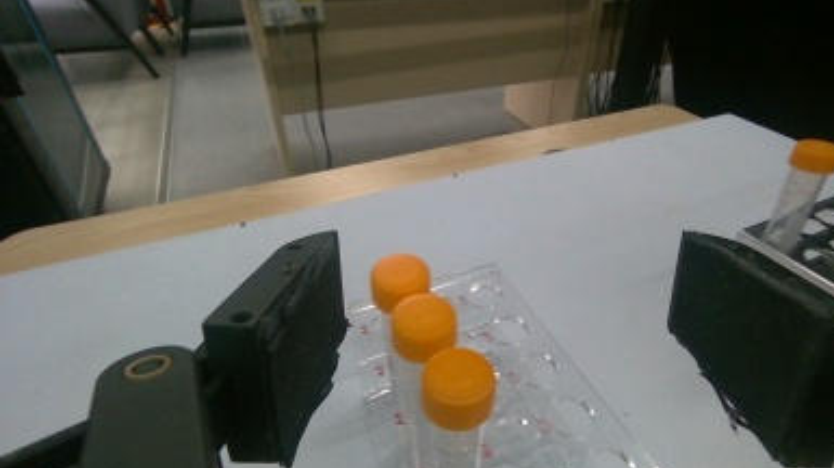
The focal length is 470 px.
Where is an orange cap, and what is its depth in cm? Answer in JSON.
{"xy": [458, 378], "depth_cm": 12.8}
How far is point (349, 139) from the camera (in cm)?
212.5
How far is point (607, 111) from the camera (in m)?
1.599
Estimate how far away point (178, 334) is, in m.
0.297
